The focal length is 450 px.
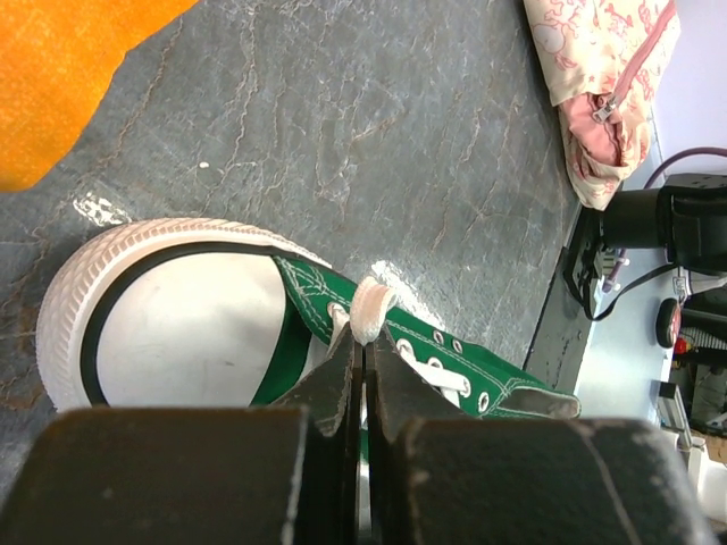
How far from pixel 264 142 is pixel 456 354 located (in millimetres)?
127

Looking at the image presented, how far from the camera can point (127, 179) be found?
5.88 inches

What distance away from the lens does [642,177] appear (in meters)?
0.642

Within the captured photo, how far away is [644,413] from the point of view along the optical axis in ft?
2.316

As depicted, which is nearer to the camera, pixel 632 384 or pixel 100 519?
pixel 100 519

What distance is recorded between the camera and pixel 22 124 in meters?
0.104

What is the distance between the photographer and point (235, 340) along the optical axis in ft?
0.449

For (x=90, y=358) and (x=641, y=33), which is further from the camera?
(x=641, y=33)

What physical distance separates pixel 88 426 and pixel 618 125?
44.9cm

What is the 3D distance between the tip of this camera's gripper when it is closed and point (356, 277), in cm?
8.3

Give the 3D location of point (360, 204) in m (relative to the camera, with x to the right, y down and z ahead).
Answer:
(-0.005, -0.036, 0.231)

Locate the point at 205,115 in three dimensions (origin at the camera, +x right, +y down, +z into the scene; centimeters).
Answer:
(-6.3, -6.0, 16.8)

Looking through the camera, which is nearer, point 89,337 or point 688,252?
point 89,337

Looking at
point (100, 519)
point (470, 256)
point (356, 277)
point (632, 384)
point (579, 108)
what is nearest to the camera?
point (100, 519)

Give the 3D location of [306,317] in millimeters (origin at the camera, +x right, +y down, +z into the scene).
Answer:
(-21, 14, 148)

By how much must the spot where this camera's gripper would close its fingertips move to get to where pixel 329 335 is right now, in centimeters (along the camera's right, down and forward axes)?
(-1.2, 0.2, 0.3)

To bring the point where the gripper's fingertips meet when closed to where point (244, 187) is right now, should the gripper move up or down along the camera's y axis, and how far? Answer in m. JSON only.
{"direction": "up", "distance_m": 0.054}

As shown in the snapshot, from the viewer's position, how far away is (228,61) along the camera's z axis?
0.573ft

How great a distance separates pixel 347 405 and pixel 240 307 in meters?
0.068

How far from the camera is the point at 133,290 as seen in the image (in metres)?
0.117

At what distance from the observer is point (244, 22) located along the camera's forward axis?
0.179m

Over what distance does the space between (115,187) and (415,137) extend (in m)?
0.168

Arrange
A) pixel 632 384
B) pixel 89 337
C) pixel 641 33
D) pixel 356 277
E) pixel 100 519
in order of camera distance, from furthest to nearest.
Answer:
pixel 632 384
pixel 641 33
pixel 356 277
pixel 89 337
pixel 100 519

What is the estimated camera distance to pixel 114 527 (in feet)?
0.094

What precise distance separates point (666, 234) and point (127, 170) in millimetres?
460

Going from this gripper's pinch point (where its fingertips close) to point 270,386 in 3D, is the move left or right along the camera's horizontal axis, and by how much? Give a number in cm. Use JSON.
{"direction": "left", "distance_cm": 3.1}

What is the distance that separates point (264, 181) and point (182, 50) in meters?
0.056
